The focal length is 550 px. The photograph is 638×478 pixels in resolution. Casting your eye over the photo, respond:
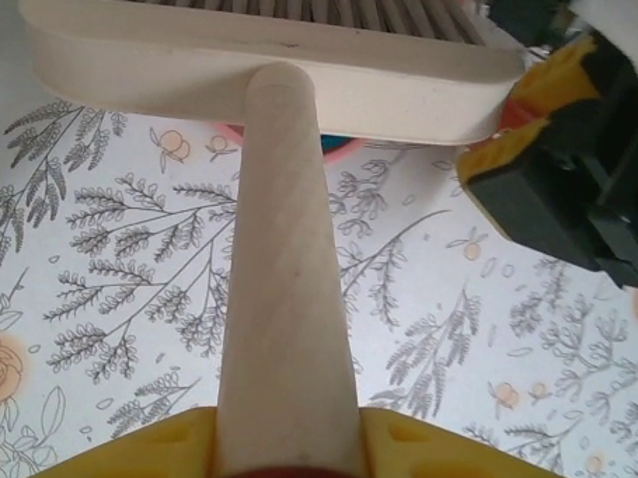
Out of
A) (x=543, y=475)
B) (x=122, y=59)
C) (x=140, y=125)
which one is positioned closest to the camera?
(x=543, y=475)

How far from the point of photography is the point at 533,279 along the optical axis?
0.932 feet

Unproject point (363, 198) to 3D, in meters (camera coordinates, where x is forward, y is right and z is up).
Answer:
(0.256, 0.020, 0.019)

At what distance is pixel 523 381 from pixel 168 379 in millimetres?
176

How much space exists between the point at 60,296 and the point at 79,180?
0.049 meters

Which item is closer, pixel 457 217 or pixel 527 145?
pixel 527 145

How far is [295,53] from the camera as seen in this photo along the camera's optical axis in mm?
154

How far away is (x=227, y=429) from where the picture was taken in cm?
8.0

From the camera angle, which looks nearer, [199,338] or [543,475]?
[543,475]

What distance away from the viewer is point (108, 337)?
0.224m

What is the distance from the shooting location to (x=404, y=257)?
0.862 ft

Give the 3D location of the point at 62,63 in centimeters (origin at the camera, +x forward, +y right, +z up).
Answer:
(15.1, -7.4, 5.0)

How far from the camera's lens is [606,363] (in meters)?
0.299

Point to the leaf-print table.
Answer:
(35, 251)

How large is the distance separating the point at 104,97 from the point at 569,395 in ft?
0.874

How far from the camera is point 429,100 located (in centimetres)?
16.5

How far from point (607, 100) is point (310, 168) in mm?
98

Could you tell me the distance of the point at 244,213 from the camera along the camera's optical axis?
0.373 ft
